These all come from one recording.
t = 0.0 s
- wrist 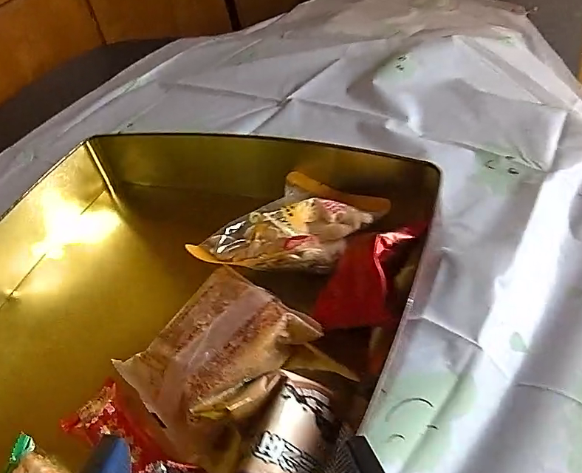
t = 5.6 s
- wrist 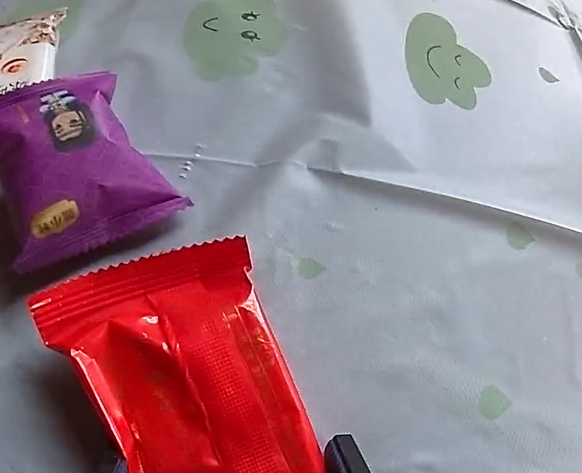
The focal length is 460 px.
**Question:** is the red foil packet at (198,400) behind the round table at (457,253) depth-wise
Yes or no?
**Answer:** No.

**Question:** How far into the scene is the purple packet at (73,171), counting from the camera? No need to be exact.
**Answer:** 120 millimeters.

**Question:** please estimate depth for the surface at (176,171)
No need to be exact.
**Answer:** 150 millimeters.

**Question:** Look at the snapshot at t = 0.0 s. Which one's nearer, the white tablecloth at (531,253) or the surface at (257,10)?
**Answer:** The white tablecloth at (531,253).

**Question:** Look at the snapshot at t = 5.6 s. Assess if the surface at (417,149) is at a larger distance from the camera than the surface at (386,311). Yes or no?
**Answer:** Yes.

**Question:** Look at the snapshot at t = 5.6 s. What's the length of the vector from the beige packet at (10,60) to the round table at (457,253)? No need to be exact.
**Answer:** 185 millimeters.

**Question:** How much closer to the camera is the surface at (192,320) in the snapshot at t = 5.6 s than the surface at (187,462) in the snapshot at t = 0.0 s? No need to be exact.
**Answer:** 59 millimeters.

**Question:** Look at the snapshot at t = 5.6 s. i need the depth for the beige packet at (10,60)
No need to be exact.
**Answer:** 150 millimeters.

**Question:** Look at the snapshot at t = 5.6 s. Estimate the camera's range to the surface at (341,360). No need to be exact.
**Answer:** 130 millimeters.

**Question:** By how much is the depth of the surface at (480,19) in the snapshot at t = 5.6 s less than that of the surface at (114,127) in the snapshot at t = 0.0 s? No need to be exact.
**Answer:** 241 millimeters.

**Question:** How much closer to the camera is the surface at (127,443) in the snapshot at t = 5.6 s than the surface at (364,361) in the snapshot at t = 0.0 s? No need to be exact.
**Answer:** 114 millimeters.

